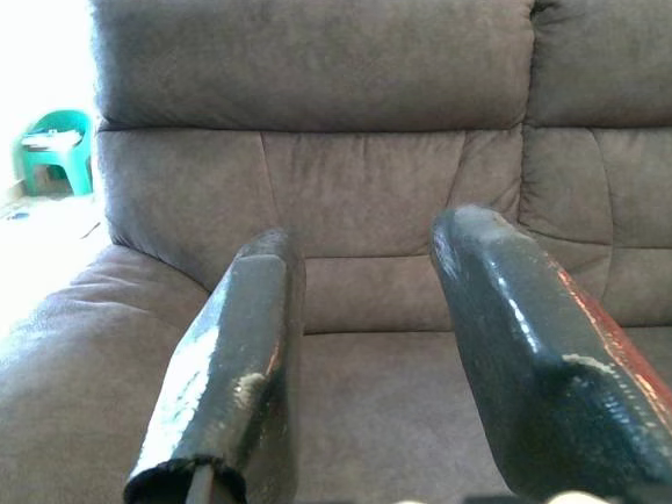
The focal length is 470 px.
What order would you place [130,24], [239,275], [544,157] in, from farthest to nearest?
[544,157]
[130,24]
[239,275]

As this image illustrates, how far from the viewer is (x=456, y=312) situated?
89mm

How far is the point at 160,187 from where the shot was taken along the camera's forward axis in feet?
2.211

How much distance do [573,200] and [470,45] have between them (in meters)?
0.286

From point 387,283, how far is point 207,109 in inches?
14.60

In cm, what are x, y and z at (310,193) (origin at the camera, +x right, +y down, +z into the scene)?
(-3.9, -8.9, 69.1)

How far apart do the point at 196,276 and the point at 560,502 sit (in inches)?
26.64

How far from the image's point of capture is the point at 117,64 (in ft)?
2.130

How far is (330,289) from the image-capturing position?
702 mm

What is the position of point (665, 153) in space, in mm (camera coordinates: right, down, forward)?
(508, -151, 724)

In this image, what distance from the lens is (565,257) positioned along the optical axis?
0.741 metres

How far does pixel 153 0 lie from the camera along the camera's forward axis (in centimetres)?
63.4

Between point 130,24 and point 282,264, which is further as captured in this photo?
point 130,24

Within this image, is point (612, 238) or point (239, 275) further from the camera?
point (612, 238)

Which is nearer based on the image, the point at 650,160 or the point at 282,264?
the point at 282,264

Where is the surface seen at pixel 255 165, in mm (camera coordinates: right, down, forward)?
(-120, -130, 686)

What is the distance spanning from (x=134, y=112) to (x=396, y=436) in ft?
1.885

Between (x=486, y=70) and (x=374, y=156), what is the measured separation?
20.3cm

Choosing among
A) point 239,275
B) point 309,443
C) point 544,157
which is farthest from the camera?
point 544,157

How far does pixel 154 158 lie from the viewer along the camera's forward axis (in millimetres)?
679

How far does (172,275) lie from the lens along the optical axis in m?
0.679

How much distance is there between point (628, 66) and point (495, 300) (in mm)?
787

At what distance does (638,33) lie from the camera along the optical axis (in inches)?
26.50
